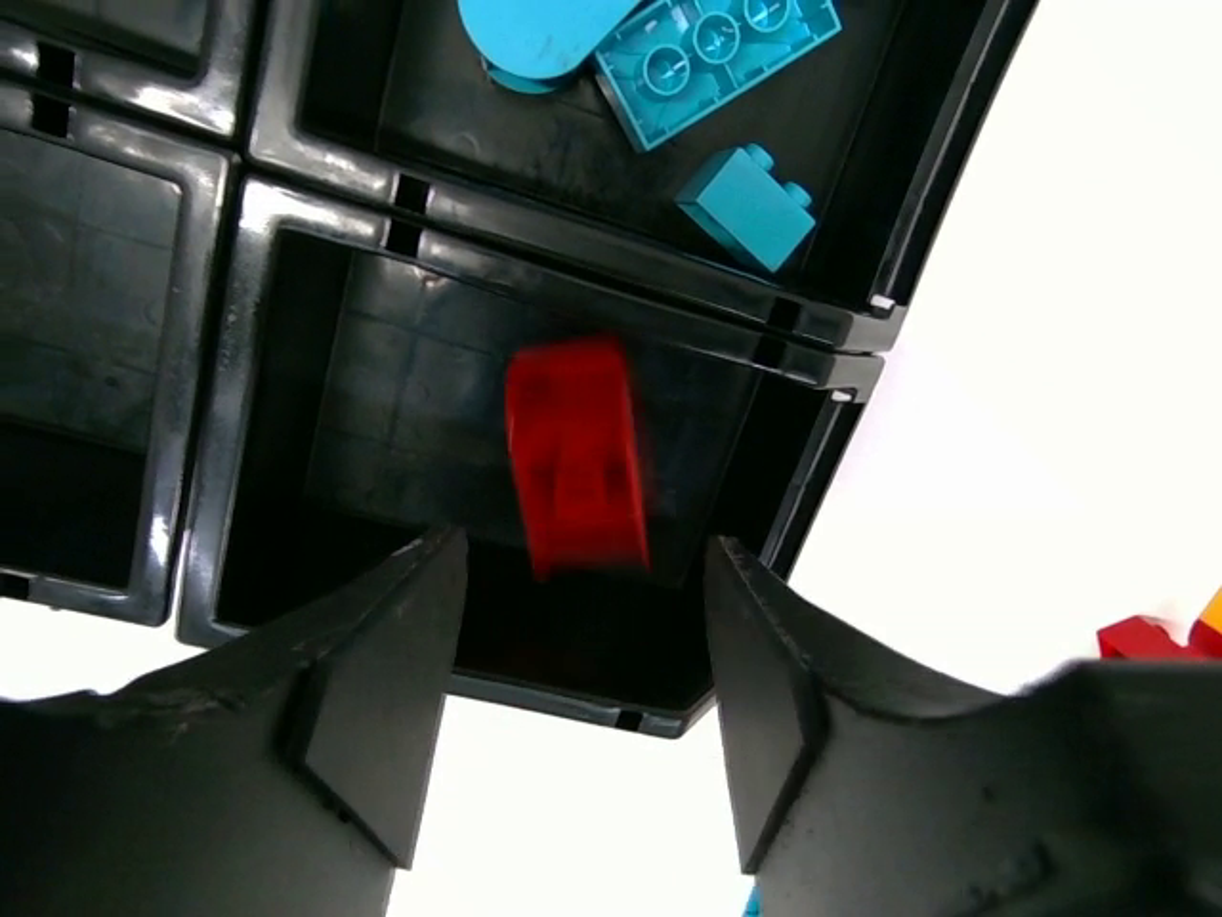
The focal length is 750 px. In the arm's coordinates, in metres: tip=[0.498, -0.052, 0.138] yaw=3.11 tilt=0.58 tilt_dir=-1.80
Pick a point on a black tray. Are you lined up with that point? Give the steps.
Black tray: at (371, 325)
Where the gripper would land: (560, 450)
Offset right in the picture ≈ -0.058 m
Offset up in the picture ≈ 0.030 m
Picture right, in the arm's axes = (cos(yaw), sin(yaw)) = (cos(3.11), sin(3.11)) = (-1.000, 0.032)
Picture up, in the arm's axes = (-sin(yaw), cos(yaw)) = (-0.032, -1.000)
Move = offset right * picture right + offset up * picture up = -0.058 * (-1.000, 0.032) + 0.030 * (-0.032, -1.000) = (0.057, -0.032) m
Goal = tip + move = (0.498, -0.052) + (0.057, -0.032) = (0.555, -0.084) m
Length of the move = sqrt(0.057^2 + (-0.032)^2) = 0.065 m
Lined up (within 0.02 m)? 0.065 >= 0.02, so no
